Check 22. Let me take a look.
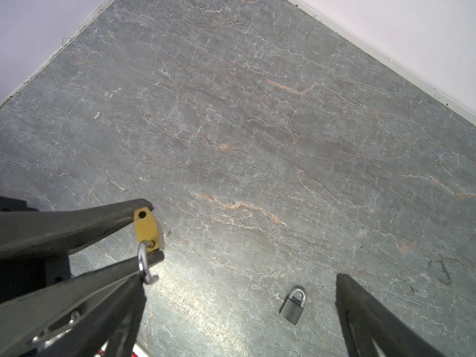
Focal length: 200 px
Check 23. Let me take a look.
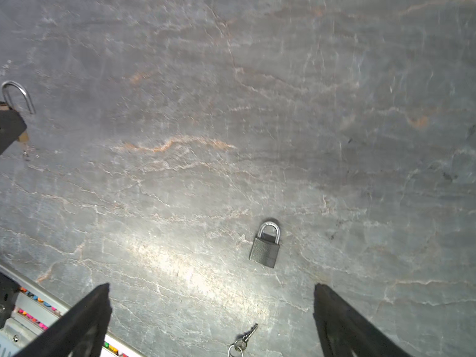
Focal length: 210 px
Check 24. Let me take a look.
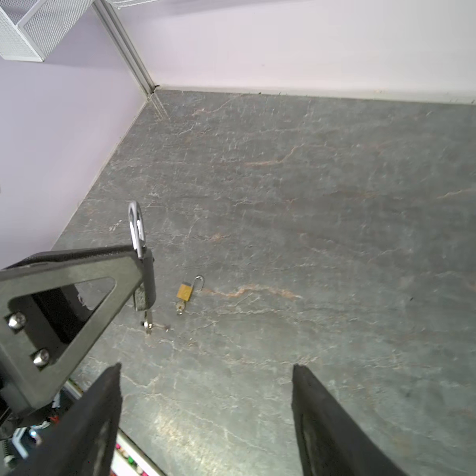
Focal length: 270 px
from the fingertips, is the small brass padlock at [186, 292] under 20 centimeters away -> no
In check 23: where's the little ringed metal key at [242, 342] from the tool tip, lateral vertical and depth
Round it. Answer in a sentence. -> To land the fingertips on the little ringed metal key at [242, 342], translate the gripper 4 centimeters right, 21 centimeters down and 9 centimeters forward.
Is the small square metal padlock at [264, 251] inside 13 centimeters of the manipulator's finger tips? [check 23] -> no
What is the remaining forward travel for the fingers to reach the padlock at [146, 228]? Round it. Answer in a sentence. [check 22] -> Along where the gripper points, the separation between its tips and the padlock at [146, 228] is 3 centimeters.
